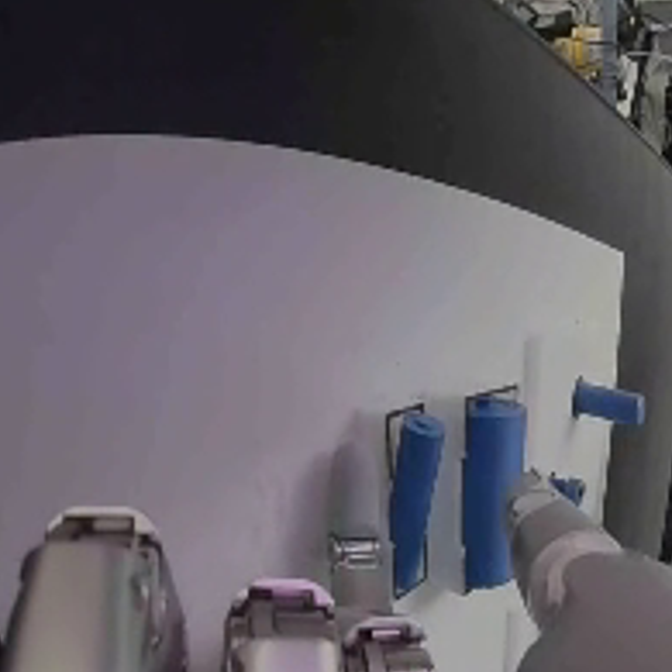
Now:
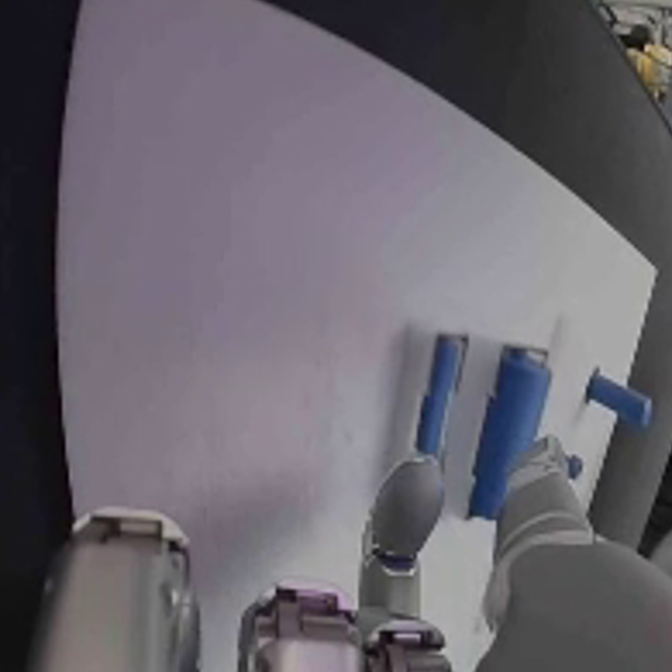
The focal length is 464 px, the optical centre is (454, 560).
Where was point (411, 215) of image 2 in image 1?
[339, 296]
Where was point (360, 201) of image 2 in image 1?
[277, 303]
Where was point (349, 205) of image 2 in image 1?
[266, 311]
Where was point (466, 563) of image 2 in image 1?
[479, 634]
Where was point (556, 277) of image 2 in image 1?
[517, 301]
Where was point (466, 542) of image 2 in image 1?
[473, 614]
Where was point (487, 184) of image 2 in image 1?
[418, 232]
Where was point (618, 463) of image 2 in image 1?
[623, 464]
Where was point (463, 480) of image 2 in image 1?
[452, 554]
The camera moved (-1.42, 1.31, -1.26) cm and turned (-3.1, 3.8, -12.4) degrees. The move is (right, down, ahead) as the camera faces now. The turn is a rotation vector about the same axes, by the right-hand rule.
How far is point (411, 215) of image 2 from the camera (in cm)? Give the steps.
In image 1: (339, 296)
Lens distortion: too large to triangulate
Estimated depth ≈ 13.8 cm
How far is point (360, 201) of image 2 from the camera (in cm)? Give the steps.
In image 1: (277, 303)
Lens distortion: too large to triangulate
Estimated depth ≈ 12.2 cm
